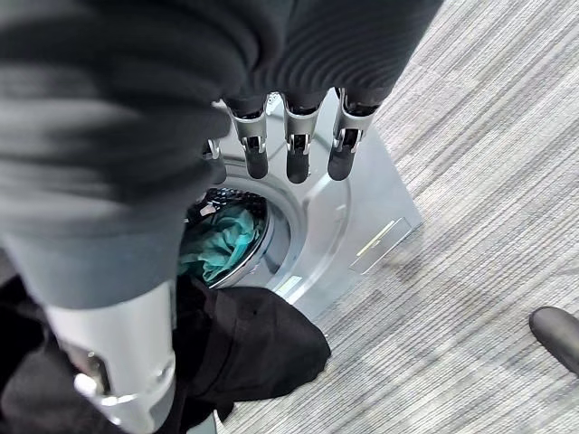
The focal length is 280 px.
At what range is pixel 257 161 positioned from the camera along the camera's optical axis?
17.2cm

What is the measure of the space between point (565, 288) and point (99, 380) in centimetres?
67.6

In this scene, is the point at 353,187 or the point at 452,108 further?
the point at 452,108

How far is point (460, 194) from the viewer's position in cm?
58.5

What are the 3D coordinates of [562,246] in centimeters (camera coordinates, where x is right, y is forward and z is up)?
(49.6, 48.8, -2.8)

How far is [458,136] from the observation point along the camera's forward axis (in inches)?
24.19

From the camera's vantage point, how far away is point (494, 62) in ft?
2.014

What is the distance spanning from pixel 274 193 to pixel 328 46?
27.3 cm

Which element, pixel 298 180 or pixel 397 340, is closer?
pixel 298 180

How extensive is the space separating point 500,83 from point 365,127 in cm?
67.0

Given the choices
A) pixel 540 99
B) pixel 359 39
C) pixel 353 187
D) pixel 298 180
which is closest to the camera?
pixel 359 39

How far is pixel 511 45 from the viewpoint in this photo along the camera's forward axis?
0.604m

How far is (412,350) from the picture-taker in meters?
0.576

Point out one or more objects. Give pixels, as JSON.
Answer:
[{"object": "teal garment", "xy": [217, 248]}, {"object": "black clothing", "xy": [252, 347]}, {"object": "drum", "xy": [253, 206]}]

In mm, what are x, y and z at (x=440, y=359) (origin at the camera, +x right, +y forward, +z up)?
(317, 551, -249)

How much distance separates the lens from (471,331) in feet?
1.752

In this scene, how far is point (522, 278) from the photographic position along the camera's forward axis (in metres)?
0.510

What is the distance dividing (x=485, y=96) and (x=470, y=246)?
32.7 cm
